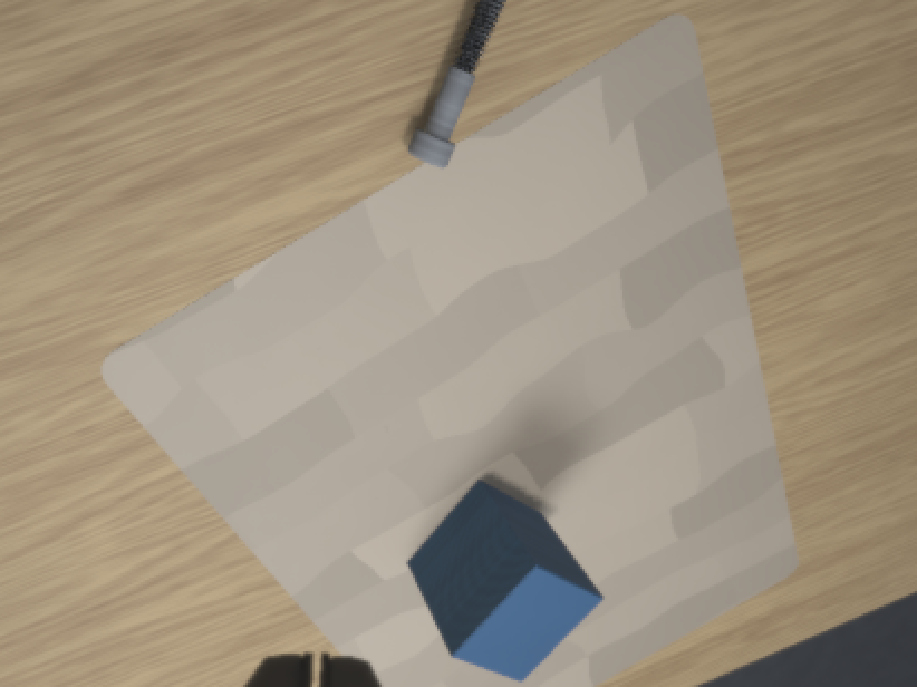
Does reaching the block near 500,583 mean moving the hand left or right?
right

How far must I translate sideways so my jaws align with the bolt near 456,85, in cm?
right: 3.5 cm

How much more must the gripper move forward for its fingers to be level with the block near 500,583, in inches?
8.5 in

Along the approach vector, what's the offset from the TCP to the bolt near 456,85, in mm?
228 mm

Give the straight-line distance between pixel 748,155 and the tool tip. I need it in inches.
12.8 in

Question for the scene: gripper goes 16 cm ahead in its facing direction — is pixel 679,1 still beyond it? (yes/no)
yes

